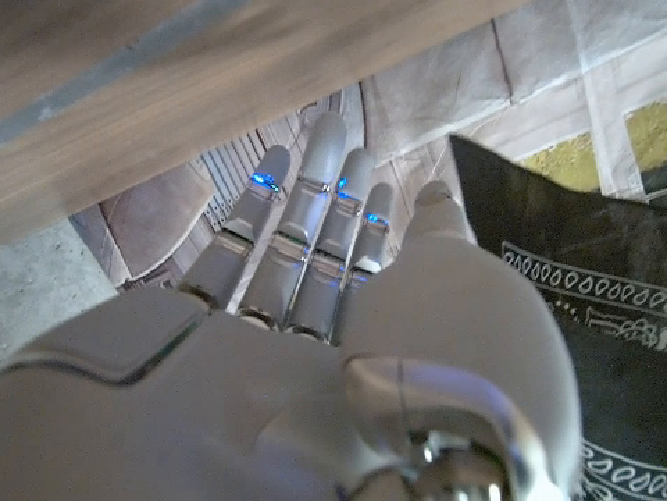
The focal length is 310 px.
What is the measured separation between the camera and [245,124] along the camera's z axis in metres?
0.368

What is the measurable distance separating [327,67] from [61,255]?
0.546 meters

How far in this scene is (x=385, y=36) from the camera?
10.76 inches

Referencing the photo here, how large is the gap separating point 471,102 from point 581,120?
13.0 cm

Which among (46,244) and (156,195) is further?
(46,244)

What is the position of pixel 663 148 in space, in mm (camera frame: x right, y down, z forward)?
(385, -110, 355)

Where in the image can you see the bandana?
(599, 291)

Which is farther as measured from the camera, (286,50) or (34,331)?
(34,331)

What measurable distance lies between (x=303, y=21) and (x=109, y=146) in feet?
0.612

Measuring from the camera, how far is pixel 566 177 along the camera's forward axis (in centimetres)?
38.3

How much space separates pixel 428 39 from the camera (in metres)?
0.330

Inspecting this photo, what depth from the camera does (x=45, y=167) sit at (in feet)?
0.821

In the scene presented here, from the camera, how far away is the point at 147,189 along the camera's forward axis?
0.458 m

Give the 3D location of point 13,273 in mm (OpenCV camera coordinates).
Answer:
(-470, 32, 466)

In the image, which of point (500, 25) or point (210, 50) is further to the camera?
point (500, 25)

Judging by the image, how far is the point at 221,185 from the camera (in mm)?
463

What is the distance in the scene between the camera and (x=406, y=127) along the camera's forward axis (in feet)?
1.324

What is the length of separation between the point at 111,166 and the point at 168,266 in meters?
0.203
